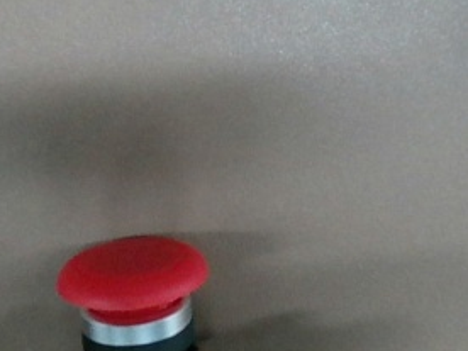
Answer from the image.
How long is the red button at its longest point?
About 1.5 in, I think.
